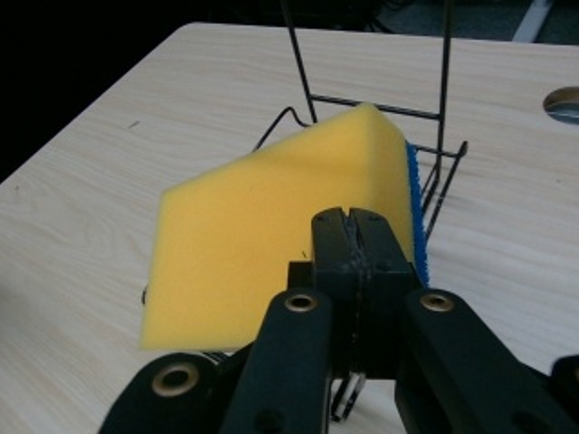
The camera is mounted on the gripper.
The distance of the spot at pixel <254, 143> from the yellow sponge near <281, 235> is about 27cm.
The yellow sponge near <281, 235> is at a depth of 14cm.
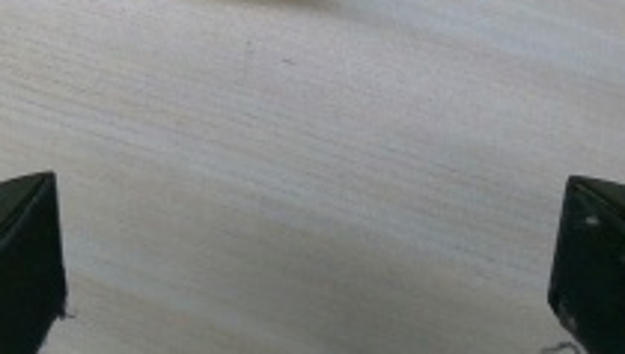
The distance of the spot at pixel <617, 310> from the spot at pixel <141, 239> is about 10cm.
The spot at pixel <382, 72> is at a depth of 16cm.
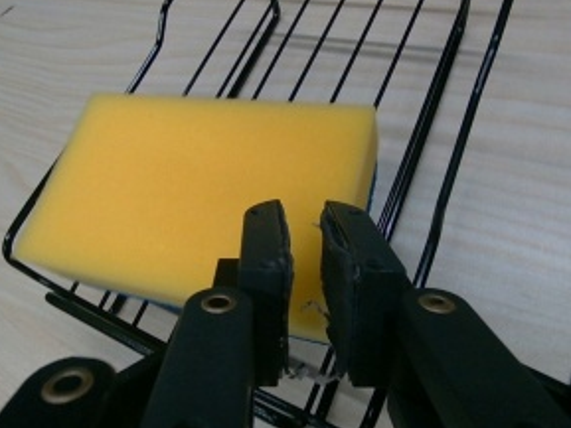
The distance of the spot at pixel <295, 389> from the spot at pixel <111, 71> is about 23cm.
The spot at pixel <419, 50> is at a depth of 22cm.
